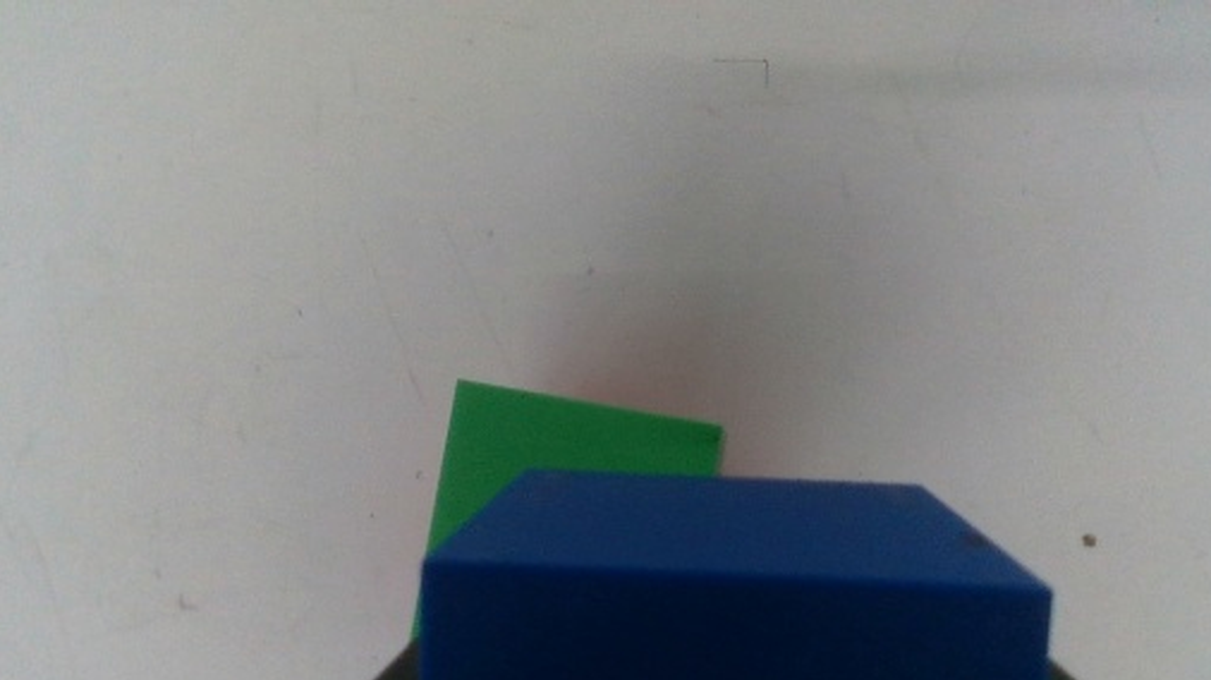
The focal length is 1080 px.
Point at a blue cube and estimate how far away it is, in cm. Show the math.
Location: (735, 654)
Edge pixels: (422, 666), (1047, 666)
Size in pixels = 1047 - 422 = 625 px
Physical size ≈ 5.6 cm
Depth = focal length × physical size / size in pixels = 1080 × 5.6 / 625 = 9.7 cm
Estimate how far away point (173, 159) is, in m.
0.301
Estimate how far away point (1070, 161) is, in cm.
29.2
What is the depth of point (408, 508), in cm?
29.5
